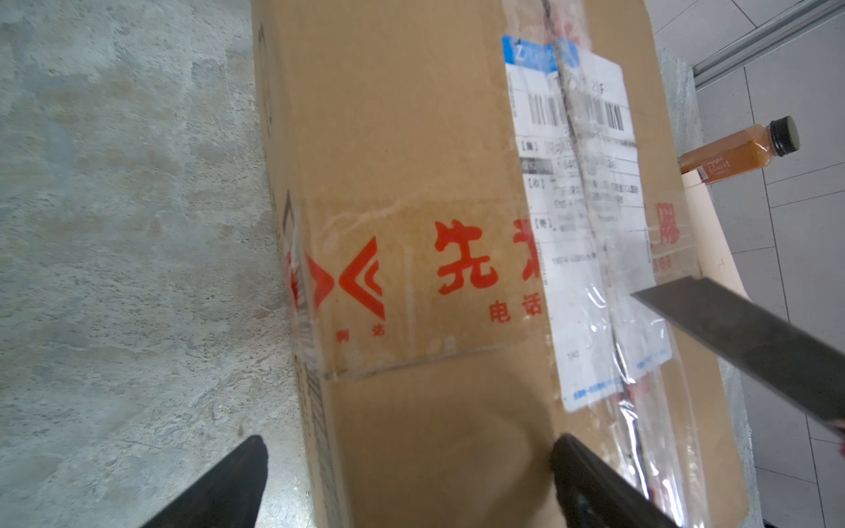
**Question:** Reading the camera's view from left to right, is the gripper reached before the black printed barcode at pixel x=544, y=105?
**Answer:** Yes

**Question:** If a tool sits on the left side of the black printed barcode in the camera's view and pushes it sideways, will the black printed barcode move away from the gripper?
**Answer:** Yes

